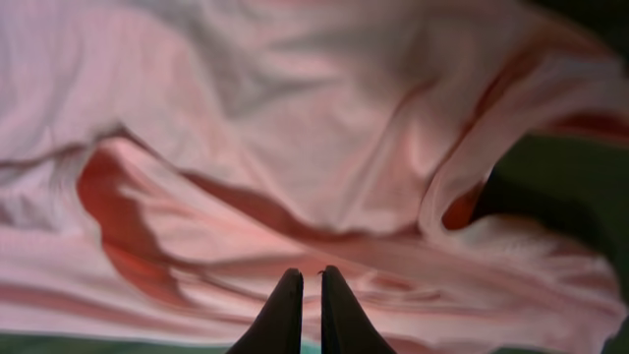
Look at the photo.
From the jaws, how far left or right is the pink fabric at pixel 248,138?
The lateral shift required before the jaws line up with the pink fabric at pixel 248,138 is 3.8 centimeters to the left.

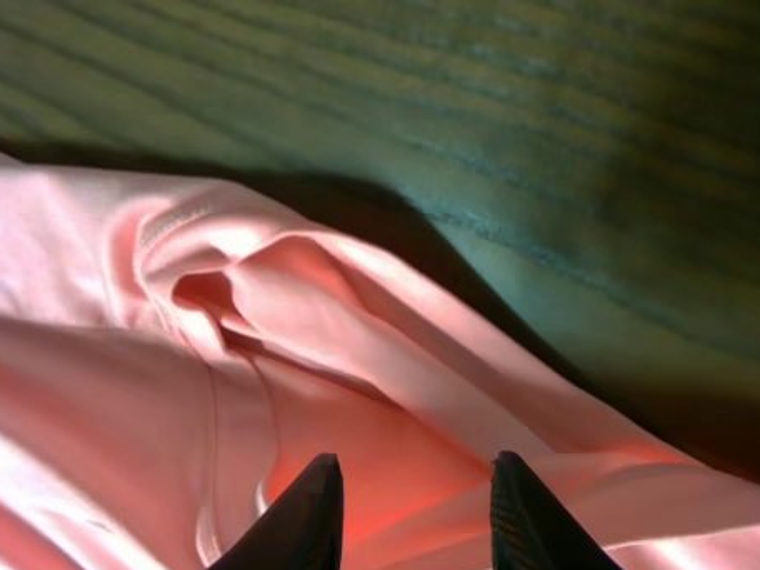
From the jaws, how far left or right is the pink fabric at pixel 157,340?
The lateral shift required before the jaws line up with the pink fabric at pixel 157,340 is 8.5 centimeters to the left.

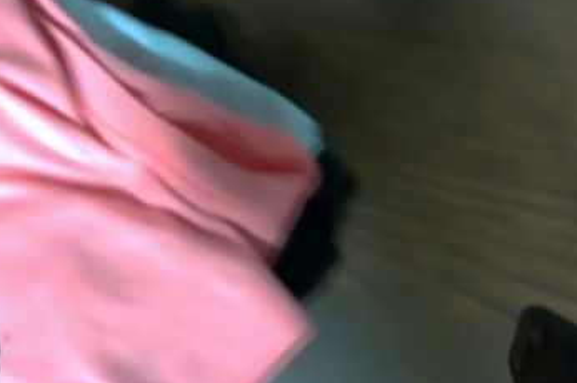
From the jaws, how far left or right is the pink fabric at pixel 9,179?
The lateral shift required before the jaws line up with the pink fabric at pixel 9,179 is 8.9 centimeters to the left.

